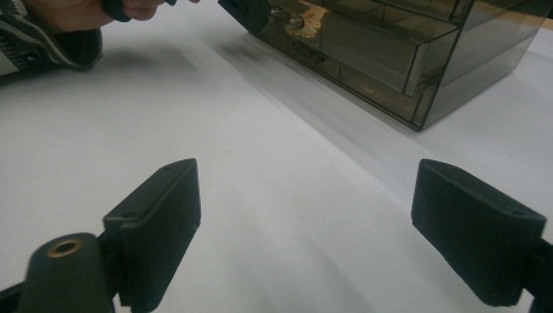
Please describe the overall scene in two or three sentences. Two dark gripper jaws are positioned apart above a plain white surface. A translucent, smoky-coloured container with compartments stands at the upper right. Part of a person's hand is visible at the upper left, near a dark sleeve or strap-like item with lighter markings.
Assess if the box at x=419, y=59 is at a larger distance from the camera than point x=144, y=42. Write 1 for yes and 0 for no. 0
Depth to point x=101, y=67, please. 11.3 inches.
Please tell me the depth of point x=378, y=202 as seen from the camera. 6.2 inches.
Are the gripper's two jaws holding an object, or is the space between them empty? The space between the gripper's two jaws is empty.
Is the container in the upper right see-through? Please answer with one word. Yes
